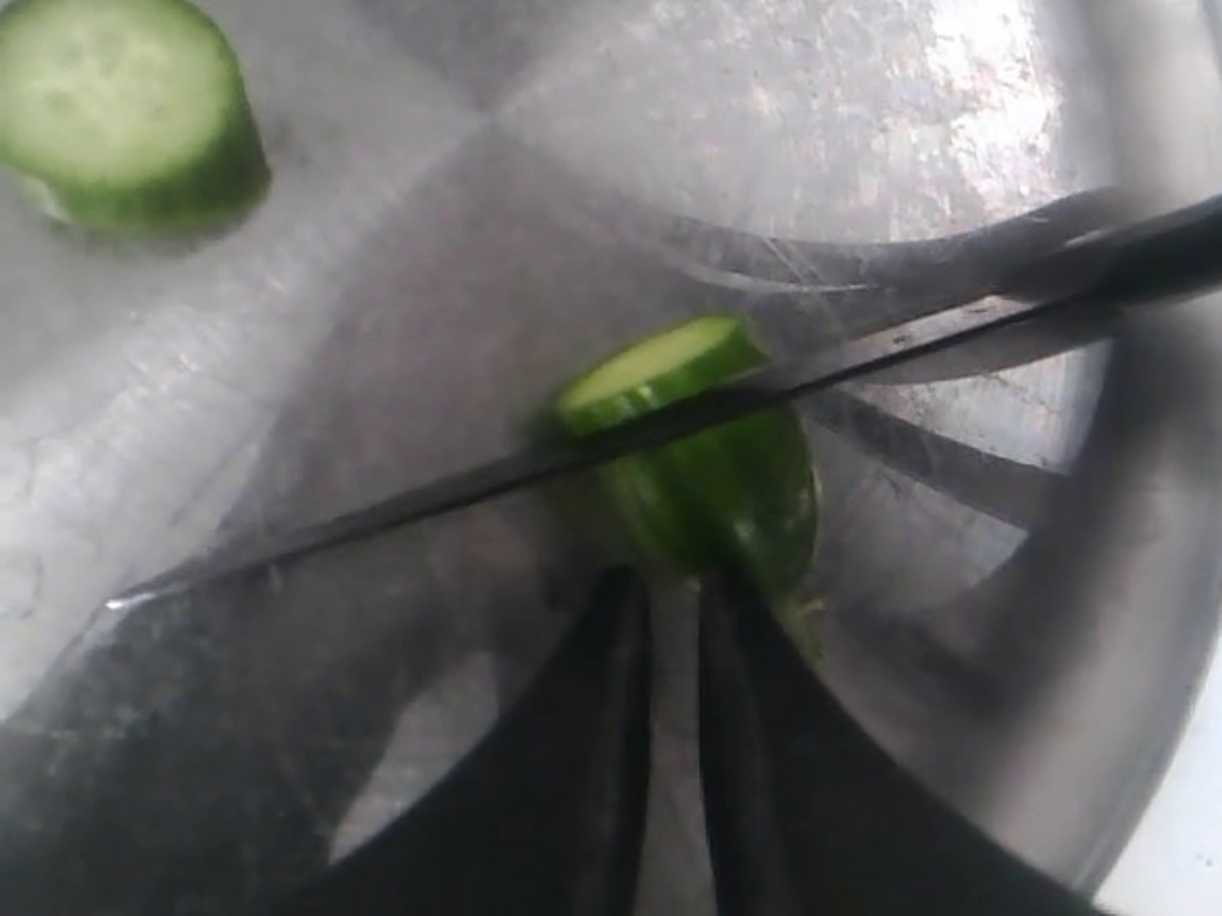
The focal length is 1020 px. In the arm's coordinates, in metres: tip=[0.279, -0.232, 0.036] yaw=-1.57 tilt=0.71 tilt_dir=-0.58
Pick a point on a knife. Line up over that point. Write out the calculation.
Knife: at (625, 440)
Where the gripper would land: (657, 642)
Gap right in the image ≈ -0.008 m
Gap up in the image ≈ 0.023 m
Image right, in the arm's axes = (cos(yaw), sin(yaw)) = (cos(-1.57), sin(-1.57)) = (0.001, -1.000)
Image up, in the arm's axes = (-sin(yaw), cos(yaw)) = (1.000, 0.001)
Move = gap right × image right + gap up × image up = -0.008 × (0.001, -1.000) + 0.023 × (1.000, 0.001) = (0.023, 0.008) m
Target = tip + move = (0.279, -0.232) + (0.023, 0.008) = (0.302, -0.224) m
Distance to move = √(0.023² + 0.008²) = 0.024 m
Lined up before moving (within 0.02 m)? 0.024 ≥ 0.02, so no
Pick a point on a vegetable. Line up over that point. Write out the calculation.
Vegetable: at (719, 481)
Where the gripper would land: (657, 642)
Gap right in the image ≈ 0.002 m
Gap up in the image ≈ 0.018 m
Image right, in the arm's axes = (cos(yaw), sin(yaw)) = (cos(-1.57), sin(-1.57)) = (0.001, -1.000)
Image up, in the arm's axes = (-sin(yaw), cos(yaw)) = (1.000, 0.001)
Move = gap right × image right + gap up × image up = 0.002 × (0.001, -1.000) + 0.018 × (1.000, 0.001) = (0.018, -0.002) m
Target = tip + move = (0.279, -0.232) + (0.018, -0.002) = (0.297, -0.234) m
Distance to move = √(0.018² + (-0.002)²) = 0.018 m
Lined up before moving (within 0.02 m)? 0.018 < 0.02, so yes
